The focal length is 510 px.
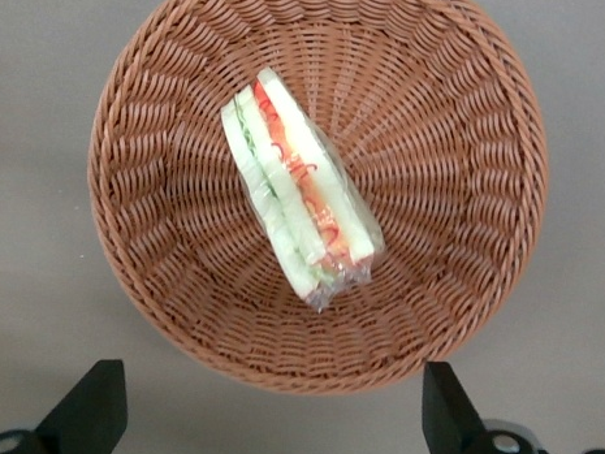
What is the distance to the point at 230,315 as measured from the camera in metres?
0.377

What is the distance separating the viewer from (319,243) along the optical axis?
10.03 inches

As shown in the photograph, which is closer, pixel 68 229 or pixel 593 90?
pixel 593 90

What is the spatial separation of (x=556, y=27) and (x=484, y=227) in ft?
0.483

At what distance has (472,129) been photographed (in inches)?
13.40

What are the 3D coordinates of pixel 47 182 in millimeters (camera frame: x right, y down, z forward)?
(-191, -33, 381)

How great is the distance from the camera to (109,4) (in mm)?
345

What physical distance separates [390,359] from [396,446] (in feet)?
0.410

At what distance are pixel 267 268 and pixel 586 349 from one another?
0.872 ft

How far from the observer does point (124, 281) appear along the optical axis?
1.126ft

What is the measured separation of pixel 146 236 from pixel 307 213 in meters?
0.144

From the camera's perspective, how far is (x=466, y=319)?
336 mm

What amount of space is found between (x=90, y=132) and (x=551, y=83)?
33.4cm

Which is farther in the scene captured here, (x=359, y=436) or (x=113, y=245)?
(x=359, y=436)

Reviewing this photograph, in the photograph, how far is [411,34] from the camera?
0.321 meters

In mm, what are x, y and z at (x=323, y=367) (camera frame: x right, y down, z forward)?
(15, 100, 364)

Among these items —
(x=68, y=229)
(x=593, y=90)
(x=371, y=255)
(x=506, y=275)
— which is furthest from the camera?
(x=68, y=229)

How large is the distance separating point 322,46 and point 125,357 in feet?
0.950

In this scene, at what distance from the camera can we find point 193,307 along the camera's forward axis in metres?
0.365

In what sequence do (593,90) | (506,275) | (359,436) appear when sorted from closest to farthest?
(506,275) < (593,90) < (359,436)

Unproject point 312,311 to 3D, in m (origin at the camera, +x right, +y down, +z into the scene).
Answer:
(0.008, 0.064, 0.387)

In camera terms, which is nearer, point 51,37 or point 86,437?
point 86,437

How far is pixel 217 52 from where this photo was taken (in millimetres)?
337
